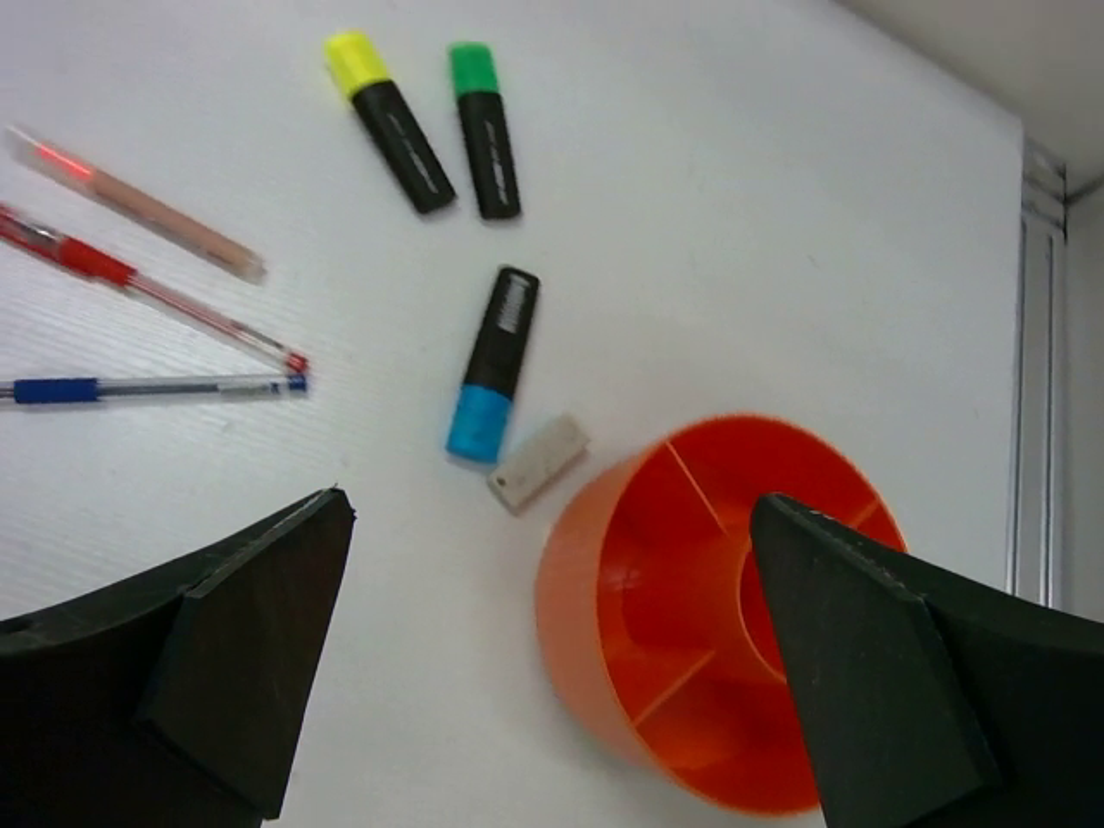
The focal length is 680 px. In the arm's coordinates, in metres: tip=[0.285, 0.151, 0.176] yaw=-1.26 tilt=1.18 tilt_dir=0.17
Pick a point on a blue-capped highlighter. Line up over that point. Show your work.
Blue-capped highlighter: pixel (495, 361)
Where the gripper would land: (423, 564)
Error right in the picture: about 0.028 m
Error up in the picture: about 0.098 m
Picture right, in the arm's axes = (cos(yaw), sin(yaw)) = (cos(-1.26), sin(-1.26)) = (0.306, -0.952)
Picture up, in the arm's axes = (-sin(yaw), cos(yaw)) = (0.952, 0.306)
Move = error right * picture right + error up * picture up = 0.028 * (0.306, -0.952) + 0.098 * (0.952, 0.306) = (0.102, 0.003) m
Goal = tip + move = (0.285, 0.151) + (0.102, 0.003) = (0.387, 0.154) m
Length of the move = sqrt(0.102^2 + 0.003^2) = 0.102 m
Already lined up (within 0.02 m)? 0.102 >= 0.02, so no
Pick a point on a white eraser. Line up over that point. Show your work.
White eraser: pixel (561, 440)
Where the gripper would land: (423, 564)
Error right in the picture: about 0.064 m
Error up in the picture: about 0.061 m
Picture right, in the arm's axes = (cos(yaw), sin(yaw)) = (cos(-1.26), sin(-1.26)) = (0.306, -0.952)
Picture up, in the arm's axes = (-sin(yaw), cos(yaw)) = (0.952, 0.306)
Move = error right * picture right + error up * picture up = 0.064 * (0.306, -0.952) + 0.061 * (0.952, 0.306) = (0.078, -0.042) m
Goal = tip + move = (0.285, 0.151) + (0.078, -0.042) = (0.363, 0.109) m
Length of the move = sqrt(0.078^2 + (-0.042)^2) = 0.089 m
Already lined up (within 0.02 m)? 0.089 >= 0.02, so no
